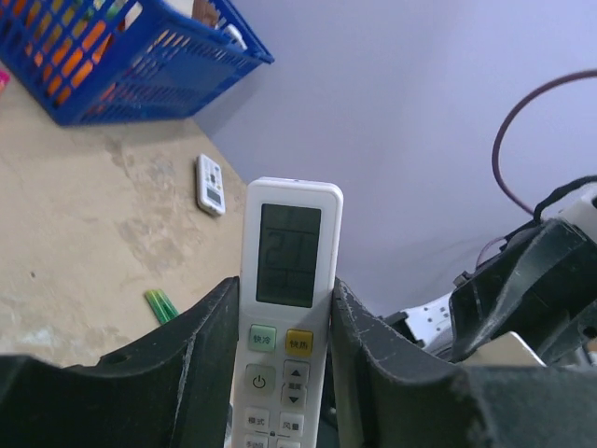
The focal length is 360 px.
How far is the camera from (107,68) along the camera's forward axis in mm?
388

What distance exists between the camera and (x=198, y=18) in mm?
513

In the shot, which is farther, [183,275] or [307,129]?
[307,129]

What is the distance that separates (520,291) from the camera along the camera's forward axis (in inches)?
9.38

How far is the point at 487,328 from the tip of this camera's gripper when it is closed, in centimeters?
15.3

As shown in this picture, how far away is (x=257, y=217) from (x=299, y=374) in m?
0.062

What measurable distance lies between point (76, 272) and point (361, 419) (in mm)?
358

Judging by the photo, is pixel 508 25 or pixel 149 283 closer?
pixel 149 283

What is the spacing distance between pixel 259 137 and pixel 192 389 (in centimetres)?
75.6

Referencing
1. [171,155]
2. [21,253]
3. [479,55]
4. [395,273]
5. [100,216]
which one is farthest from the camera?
[395,273]

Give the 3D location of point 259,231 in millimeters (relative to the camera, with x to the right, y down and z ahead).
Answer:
(-16, 2, 133)

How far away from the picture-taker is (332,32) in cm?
70.1

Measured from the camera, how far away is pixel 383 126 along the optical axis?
73.5cm

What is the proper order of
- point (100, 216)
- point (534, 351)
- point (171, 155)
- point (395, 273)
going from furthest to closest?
point (395, 273), point (171, 155), point (100, 216), point (534, 351)

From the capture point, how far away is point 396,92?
710mm

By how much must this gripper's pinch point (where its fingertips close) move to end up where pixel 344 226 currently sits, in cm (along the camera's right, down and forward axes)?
(9.8, -2.6, 66.9)

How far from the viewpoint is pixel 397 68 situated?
69.7cm

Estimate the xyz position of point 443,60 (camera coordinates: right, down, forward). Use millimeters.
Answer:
(260, -312, 675)

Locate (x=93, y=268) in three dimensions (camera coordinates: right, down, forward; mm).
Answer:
(-210, 41, 360)

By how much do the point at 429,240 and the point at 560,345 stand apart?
571 millimetres

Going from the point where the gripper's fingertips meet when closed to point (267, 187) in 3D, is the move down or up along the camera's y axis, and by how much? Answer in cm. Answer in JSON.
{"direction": "up", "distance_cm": 3.9}

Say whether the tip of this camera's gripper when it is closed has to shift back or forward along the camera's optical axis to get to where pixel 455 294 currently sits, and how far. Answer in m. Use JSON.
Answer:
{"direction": "forward", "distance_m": 0.139}

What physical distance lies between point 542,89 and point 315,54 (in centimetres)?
42.4

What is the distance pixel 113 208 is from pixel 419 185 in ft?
1.886

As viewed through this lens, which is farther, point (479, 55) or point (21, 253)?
point (479, 55)

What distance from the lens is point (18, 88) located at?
0.415 metres

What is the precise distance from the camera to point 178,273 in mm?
455
